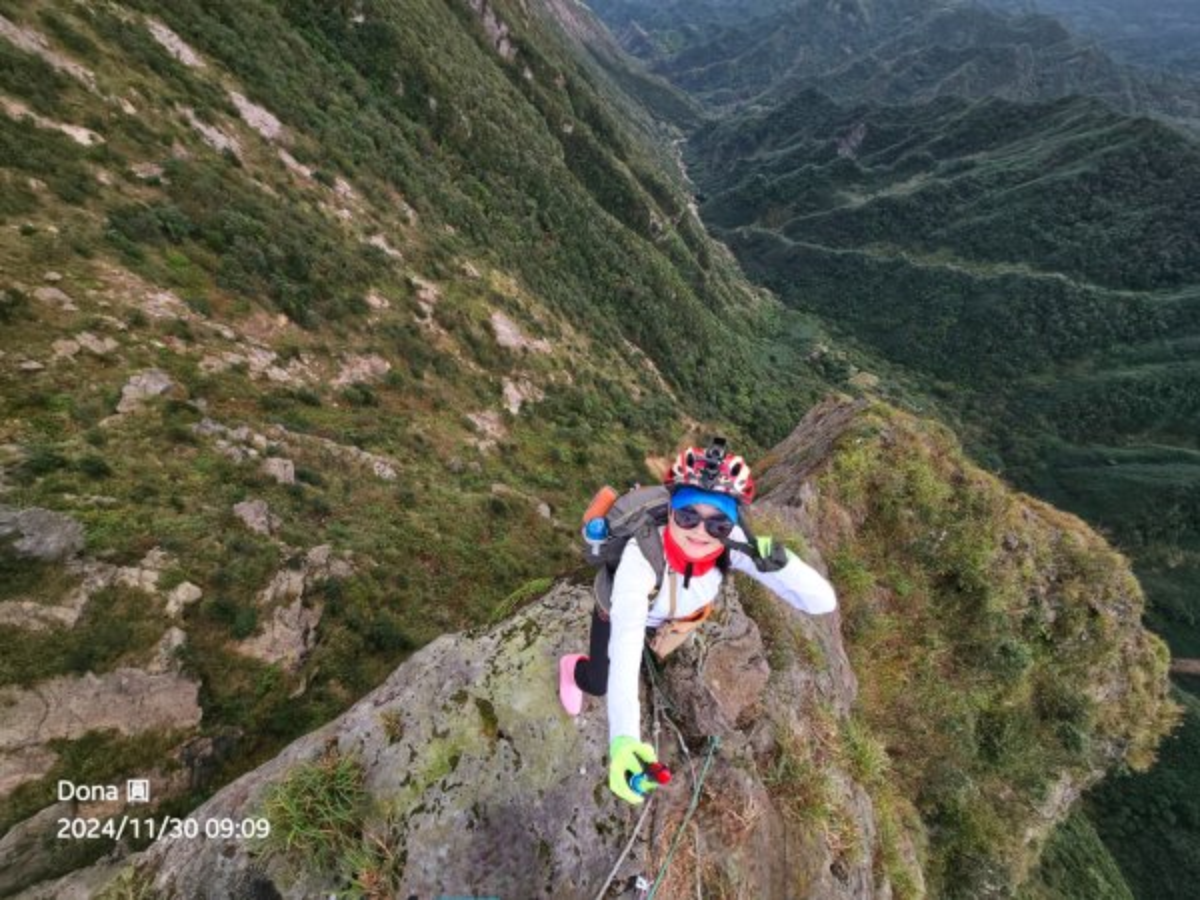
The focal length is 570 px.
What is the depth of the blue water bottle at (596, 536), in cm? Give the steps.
Opposite edges: (597, 516), (592, 556)
True span ~ 36.2 cm
Apparent span = sqrt((597 - 592)**2 + (556 - 516)**2) = 40 px
Depth = focal length * true span / apparent span = 570 * 36.2 / 40 = 515.9 cm
